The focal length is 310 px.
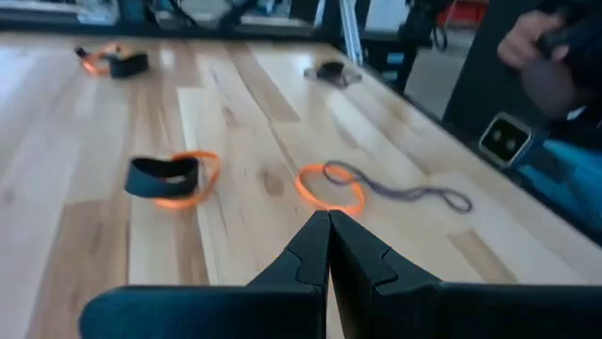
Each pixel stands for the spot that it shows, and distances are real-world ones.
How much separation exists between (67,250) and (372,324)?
20.3cm

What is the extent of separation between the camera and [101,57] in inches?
16.02

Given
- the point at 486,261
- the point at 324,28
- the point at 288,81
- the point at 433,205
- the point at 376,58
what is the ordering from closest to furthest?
the point at 486,261
the point at 433,205
the point at 288,81
the point at 324,28
the point at 376,58

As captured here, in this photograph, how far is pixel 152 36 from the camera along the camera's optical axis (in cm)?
51.1

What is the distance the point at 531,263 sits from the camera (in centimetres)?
23.4

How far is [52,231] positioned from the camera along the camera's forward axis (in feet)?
0.64

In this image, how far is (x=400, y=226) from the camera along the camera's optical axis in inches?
9.67

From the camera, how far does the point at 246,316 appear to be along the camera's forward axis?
0.04 m

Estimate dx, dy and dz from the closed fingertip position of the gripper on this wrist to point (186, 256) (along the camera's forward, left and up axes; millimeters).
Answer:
(86, 85, -35)

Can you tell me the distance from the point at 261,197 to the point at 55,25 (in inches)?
18.50

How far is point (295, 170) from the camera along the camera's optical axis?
0.28 m

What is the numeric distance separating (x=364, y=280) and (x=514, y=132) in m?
0.33

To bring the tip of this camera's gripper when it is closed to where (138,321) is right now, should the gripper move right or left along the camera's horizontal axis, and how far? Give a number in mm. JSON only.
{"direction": "left", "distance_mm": 30}

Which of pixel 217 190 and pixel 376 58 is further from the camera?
pixel 376 58

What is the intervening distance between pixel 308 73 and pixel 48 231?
0.39 meters

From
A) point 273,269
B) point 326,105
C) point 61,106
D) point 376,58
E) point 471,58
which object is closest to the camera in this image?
point 273,269

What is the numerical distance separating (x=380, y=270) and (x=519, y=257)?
238mm

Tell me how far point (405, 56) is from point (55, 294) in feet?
2.47

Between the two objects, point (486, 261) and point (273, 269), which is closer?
point (273, 269)

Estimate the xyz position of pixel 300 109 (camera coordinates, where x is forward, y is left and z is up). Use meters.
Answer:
(0.383, 0.003, 0.078)

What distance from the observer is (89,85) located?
35.4 cm

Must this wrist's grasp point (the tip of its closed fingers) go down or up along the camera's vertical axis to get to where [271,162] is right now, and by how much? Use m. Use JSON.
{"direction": "up", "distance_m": 0.028}

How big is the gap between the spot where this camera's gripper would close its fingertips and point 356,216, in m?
0.14

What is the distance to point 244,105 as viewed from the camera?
1.213ft

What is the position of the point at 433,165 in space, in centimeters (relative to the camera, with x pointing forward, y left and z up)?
(32.7, -14.0, 0.7)

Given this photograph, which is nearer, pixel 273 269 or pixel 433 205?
pixel 273 269

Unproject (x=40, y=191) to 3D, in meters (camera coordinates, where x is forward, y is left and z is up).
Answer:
(0.219, 0.190, -0.014)
